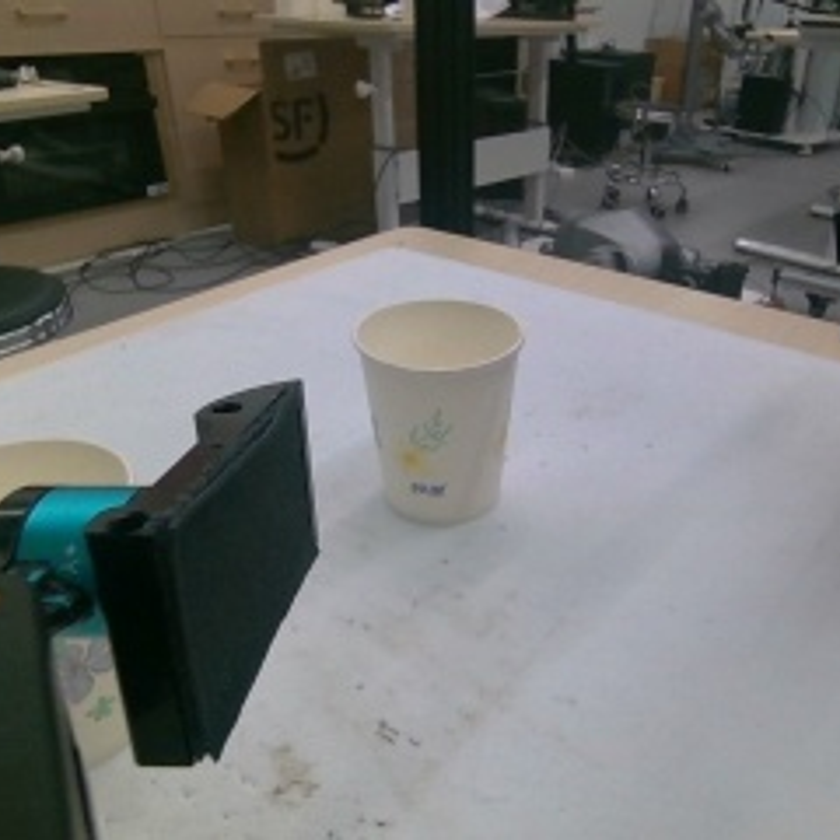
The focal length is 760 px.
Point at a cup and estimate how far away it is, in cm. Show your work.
Position in the image: (439, 344)
Opposite edges: (439, 302), (439, 523)
Apparent span = 523 - 302 = 221 px
Physical span ≈ 10.0 cm
Depth = focal length · physical span / apparent span = 760 · 10.0 / 221 = 34.4 cm
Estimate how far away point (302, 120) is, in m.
2.468
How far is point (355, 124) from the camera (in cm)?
259.9
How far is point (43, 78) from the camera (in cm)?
227.9
